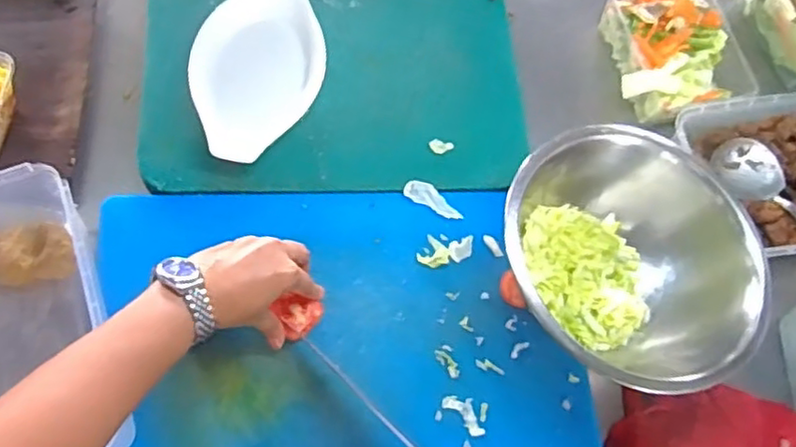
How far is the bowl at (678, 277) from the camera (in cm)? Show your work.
Endpoints: (635, 126), (635, 390)
True size ≈ 23.2 cm
Size in the image = 390 - 126 = 264 px
Focal length ≈ 650 px
Distance from the camera = focal length · true size / size in the image = 650 · 23.2 / 264 = 57.1 cm
